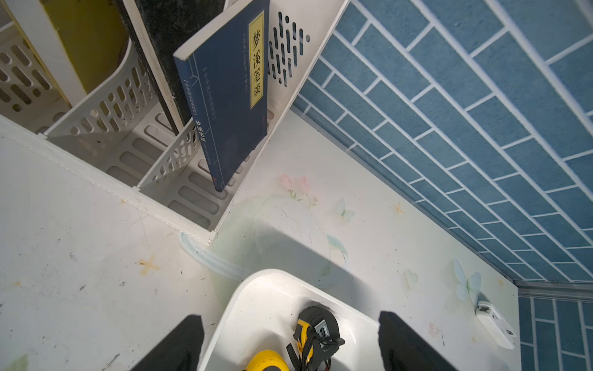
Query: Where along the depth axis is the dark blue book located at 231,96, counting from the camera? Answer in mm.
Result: 214mm.
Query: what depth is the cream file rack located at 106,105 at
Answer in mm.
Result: Somewhere near 223mm.
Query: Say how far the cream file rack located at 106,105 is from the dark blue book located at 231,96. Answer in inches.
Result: I get 5.4in.
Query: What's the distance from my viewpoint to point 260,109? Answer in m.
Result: It's about 0.294m away.
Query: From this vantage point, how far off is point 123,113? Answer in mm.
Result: Depth: 251mm.
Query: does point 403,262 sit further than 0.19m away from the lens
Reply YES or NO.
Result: YES
